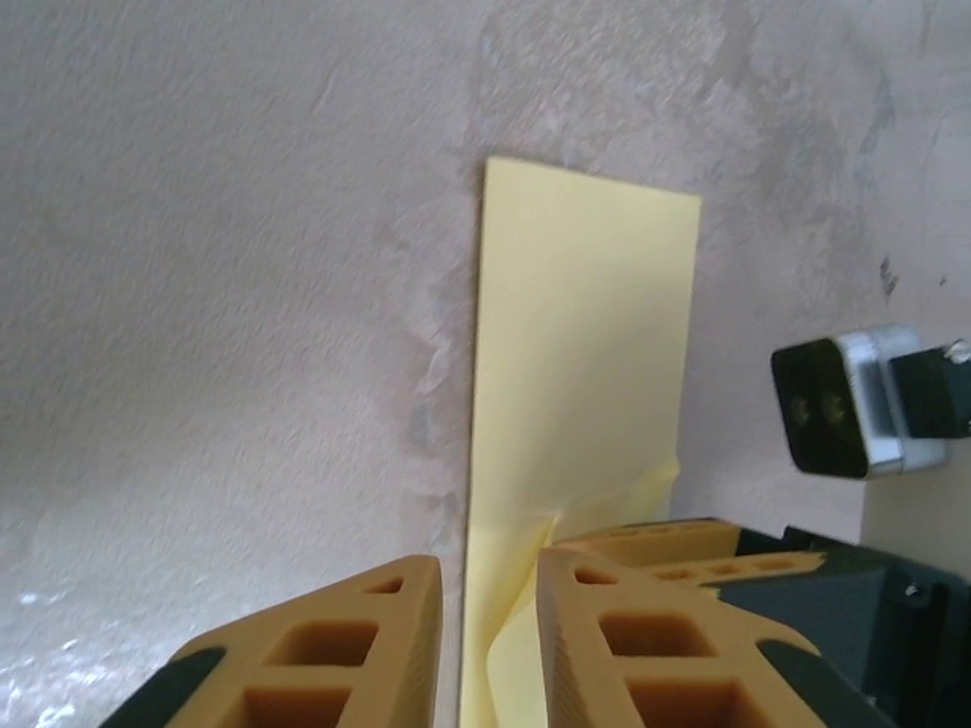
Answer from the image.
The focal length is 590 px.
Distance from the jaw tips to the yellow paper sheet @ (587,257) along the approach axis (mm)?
About 102 millimetres.
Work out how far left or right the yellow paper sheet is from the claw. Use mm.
31 millimetres right.
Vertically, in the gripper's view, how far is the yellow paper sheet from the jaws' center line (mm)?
22 millimetres up.
